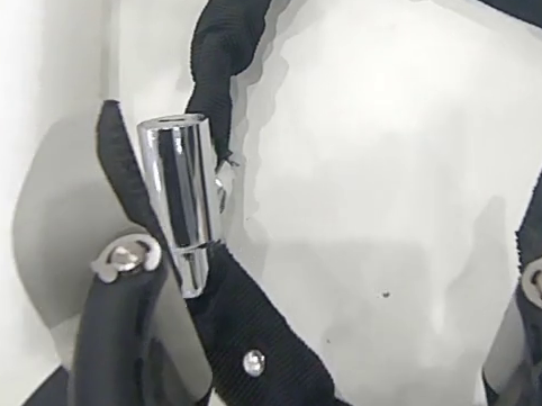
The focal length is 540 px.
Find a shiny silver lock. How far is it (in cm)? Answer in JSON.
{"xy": [181, 198], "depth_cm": 14.1}
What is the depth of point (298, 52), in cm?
20.3
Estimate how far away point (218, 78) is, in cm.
17.9
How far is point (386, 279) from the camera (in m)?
0.171
